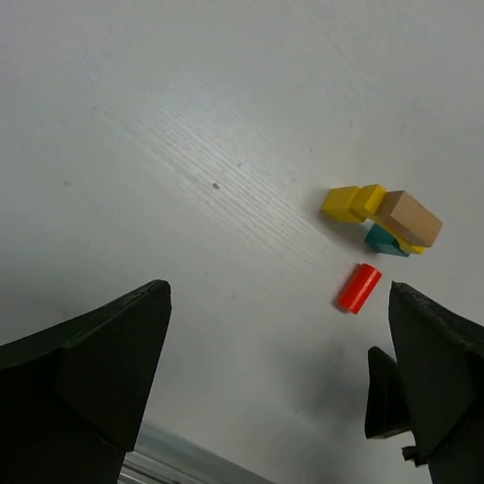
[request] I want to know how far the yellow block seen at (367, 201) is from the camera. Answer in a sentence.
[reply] Measured from the camera, the yellow block seen at (367, 201) is 33 cm away.
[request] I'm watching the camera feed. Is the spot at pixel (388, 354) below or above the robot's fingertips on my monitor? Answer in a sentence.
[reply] The spot at pixel (388, 354) appears below the robot's fingertips in the photo.
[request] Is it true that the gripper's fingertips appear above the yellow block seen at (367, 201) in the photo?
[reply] No.
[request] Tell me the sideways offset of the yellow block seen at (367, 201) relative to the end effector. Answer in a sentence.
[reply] The lateral shift required before the jaws line up with the yellow block seen at (367, 201) is 7 cm to the right.
